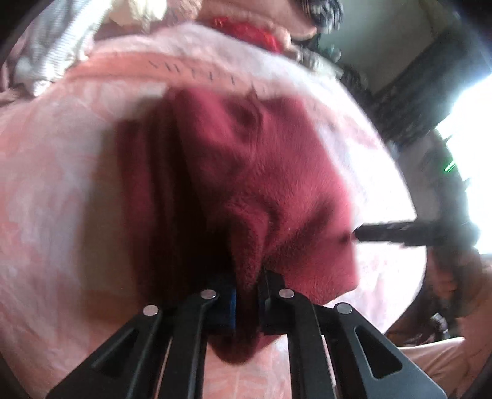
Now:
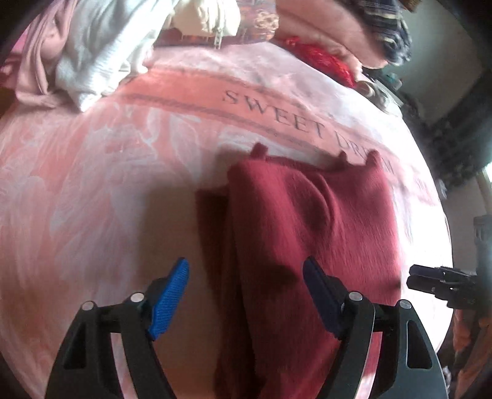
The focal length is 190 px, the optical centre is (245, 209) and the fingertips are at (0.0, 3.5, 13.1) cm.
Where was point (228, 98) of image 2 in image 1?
[150, 66]
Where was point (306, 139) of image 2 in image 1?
[218, 85]
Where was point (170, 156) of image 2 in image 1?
[100, 110]
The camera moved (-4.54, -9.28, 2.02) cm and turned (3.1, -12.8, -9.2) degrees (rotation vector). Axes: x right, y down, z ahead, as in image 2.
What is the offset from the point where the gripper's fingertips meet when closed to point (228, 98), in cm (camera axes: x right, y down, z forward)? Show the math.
In image 1: (150, 66)
Lens distortion: too large to triangulate
Depth by eye ≈ 26.6 cm
Right of the camera ≈ -2.7 cm
Down from the camera ≈ -17.6 cm
Offset = (right, down, depth) − fingertips = (-2.7, -17.6, 26.6) − (0.0, 3.5, 13.1) = (-2.7, -21.1, 13.5) cm
Between the fingers? no
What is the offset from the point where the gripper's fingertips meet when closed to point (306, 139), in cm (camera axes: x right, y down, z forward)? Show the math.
In image 1: (218, 85)
Lens distortion: too large to triangulate
Depth by eye ≈ 28.0 cm
Right of the camera ≈ 9.8 cm
Down from the camera ≈ -11.3 cm
Offset = (right, down, depth) − fingertips = (9.8, -11.3, 28.0) − (0.0, 3.5, 13.1) = (9.8, -14.8, 14.9) cm
Between the fingers? no
